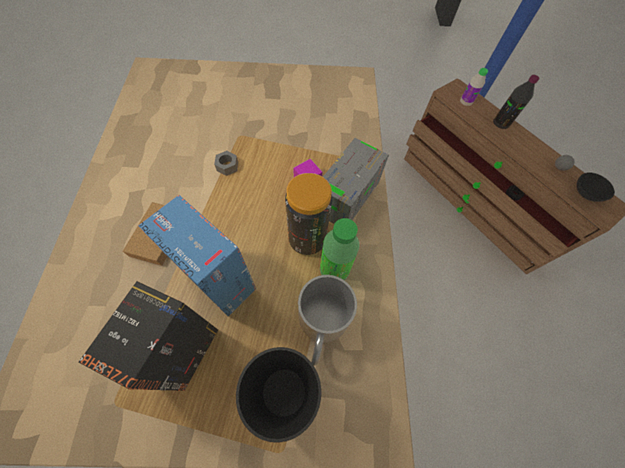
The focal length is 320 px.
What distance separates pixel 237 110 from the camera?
674 millimetres

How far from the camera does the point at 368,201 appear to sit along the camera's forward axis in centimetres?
58.0

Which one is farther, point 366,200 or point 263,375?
point 366,200

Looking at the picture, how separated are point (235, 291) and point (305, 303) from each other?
111 millimetres

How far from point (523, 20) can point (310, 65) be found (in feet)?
4.187

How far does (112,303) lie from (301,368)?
311mm

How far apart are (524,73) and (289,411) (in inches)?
101.89

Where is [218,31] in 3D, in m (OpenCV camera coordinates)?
(-0.661, -1.424, 2.221)

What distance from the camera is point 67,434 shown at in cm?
40.6

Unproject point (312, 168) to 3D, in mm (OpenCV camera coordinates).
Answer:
(-1, -118, 564)

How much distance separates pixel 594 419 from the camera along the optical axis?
1205 millimetres

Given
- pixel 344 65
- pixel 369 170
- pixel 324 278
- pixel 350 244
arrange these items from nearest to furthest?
pixel 350 244
pixel 324 278
pixel 369 170
pixel 344 65

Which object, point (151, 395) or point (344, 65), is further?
point (344, 65)

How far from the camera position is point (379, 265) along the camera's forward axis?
1.718ft

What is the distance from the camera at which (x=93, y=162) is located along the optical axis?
60.0 centimetres

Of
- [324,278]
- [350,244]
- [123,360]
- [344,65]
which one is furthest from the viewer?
[344,65]

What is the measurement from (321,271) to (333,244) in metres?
0.105

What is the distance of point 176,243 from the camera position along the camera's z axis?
357mm

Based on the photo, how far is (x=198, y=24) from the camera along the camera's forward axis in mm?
2251

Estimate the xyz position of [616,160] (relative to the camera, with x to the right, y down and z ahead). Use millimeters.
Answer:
(1724, -419, 1796)

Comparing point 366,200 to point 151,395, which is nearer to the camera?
point 151,395

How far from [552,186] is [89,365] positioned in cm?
140.9

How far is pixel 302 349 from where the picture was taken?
461 mm
